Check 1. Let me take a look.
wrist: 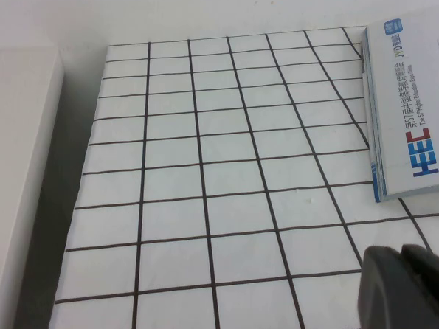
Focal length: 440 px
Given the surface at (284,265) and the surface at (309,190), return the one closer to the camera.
The surface at (284,265).
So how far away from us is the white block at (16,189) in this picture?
0.400 m.
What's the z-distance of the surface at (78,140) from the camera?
0.718 m.
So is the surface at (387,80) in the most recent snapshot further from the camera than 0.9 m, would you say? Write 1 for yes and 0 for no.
0
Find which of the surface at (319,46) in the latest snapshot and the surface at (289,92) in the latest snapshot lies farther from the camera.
The surface at (319,46) in the latest snapshot.
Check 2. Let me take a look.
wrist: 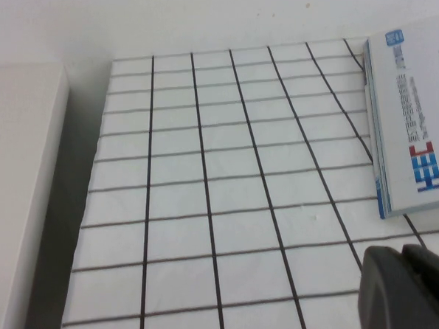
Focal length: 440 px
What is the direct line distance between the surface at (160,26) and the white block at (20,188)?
0.292 m.
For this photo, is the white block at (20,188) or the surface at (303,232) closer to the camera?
The surface at (303,232).
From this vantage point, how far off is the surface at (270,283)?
0.326 m.
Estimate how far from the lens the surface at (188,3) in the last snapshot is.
0.579 m.
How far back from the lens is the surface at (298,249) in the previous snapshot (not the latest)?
0.335 m.
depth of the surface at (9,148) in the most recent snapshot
0.476 m.
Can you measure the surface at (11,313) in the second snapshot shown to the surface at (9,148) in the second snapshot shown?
0.206 m.
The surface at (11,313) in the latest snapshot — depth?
0.330 m.
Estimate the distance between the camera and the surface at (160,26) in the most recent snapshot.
0.597 m.
